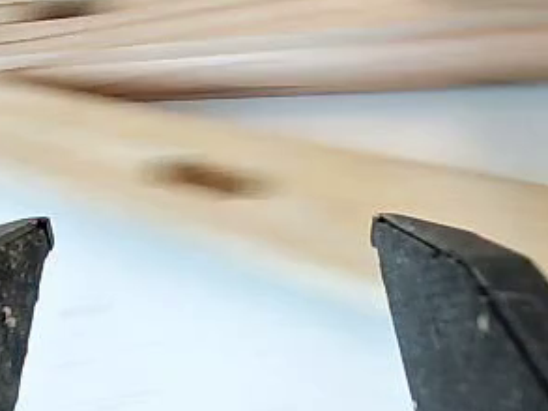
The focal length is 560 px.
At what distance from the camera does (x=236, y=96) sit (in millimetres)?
184

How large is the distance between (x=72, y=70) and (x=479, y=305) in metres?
0.155

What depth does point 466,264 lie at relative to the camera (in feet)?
0.246

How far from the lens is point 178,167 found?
0.511 ft

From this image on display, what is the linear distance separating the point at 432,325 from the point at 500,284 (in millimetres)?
13

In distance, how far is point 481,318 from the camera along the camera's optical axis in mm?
69

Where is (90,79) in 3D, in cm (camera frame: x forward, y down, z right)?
(18.3, -4.2, -6.1)

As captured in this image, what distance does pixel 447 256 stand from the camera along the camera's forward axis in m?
0.078

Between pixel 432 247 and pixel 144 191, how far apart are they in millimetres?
92

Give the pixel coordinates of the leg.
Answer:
(365, 204)

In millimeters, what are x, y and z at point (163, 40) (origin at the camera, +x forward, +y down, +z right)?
(173, -52, -34)

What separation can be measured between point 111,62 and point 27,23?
4.4 centimetres

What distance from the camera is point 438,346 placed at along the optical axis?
3.16 inches

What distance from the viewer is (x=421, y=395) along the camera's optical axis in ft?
0.285

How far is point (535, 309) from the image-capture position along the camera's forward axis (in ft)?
0.225
